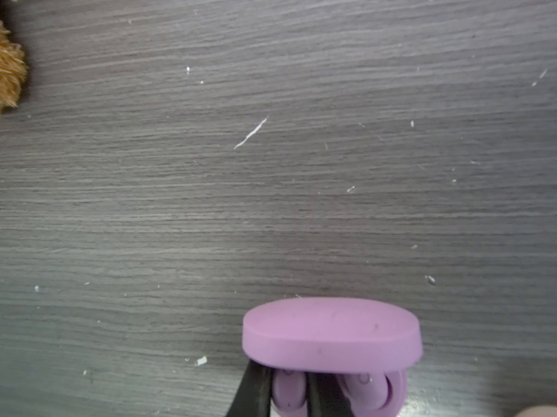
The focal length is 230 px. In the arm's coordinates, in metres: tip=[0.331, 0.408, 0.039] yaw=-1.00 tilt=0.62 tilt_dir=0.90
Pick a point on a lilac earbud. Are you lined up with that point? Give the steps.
Lilac earbud: pixel (288, 395)
Spot straight below the gripper: (297, 324)
Gap right in the picture ≈ 0.005 m, after correcting for the viewing angle (in raw pixels, the point is left of the landing spot)
Gap up in the picture ≈ -0.005 m
Picture right, in the arm's axes = (cos(yaw), sin(yaw)) = (cos(-1.00), sin(-1.00)) = (0.540, -0.841)
Picture up, in the arm's axes = (-sin(yaw), cos(yaw)) = (0.841, 0.540)
Move = gap right * picture right + gap up * picture up = 0.005 * (0.540, -0.841) + (-0.005) * (0.841, 0.540) = (-0.002, -0.007) m
Target = tip + move = (0.331, 0.408) + (-0.002, -0.007) = (0.329, 0.401) m
Distance to move = sqrt((-0.002)^2 + (-0.007)^2) = 0.007 m
Lined up (within 0.02 m)? 0.007 < 0.02, so yes
